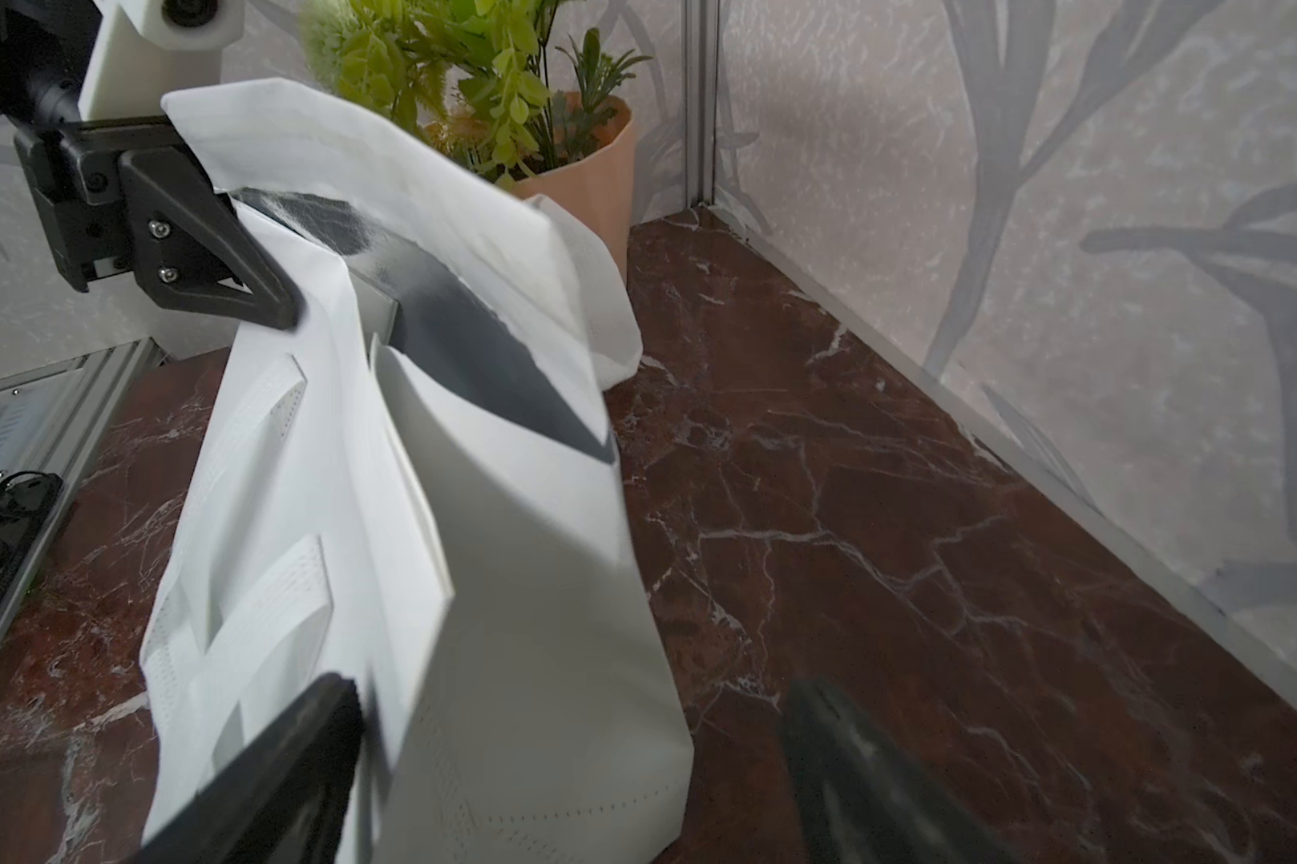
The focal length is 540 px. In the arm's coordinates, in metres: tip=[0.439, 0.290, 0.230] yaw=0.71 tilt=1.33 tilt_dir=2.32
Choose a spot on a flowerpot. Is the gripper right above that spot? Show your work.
Flowerpot: pixel (589, 187)
Where the gripper would land: below the image
Offset right in the image ≈ 0.002 m
Offset up in the image ≈ 0.340 m
Image right, in the arm's axes = (cos(yaw), sin(yaw)) = (cos(0.71), sin(0.71)) = (0.758, 0.652)
Image up, in the arm's axes = (-sin(yaw), cos(yaw)) = (-0.652, 0.758)
Move = offset right * image right + offset up * image up = 0.002 * (0.758, 0.652) + 0.340 * (-0.652, 0.758) = (-0.220, 0.259) m
Goal = tip + move = (0.439, 0.290) + (-0.220, 0.259) = (0.219, 0.549) m
Length of the move = sqrt((-0.220)^2 + 0.259^2) = 0.340 m
Lined up (within 0.02 m)? 0.340 >= 0.02, so no
